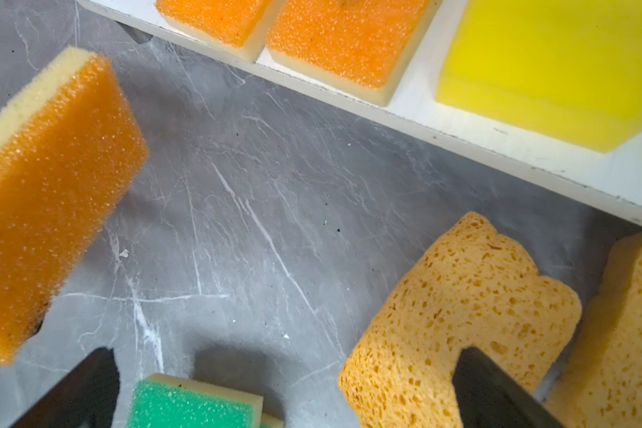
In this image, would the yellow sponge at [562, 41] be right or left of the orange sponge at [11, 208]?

Right

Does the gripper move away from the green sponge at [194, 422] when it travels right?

Yes

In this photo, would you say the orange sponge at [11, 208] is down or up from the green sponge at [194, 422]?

Up

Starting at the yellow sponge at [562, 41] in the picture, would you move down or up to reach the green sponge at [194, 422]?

Down

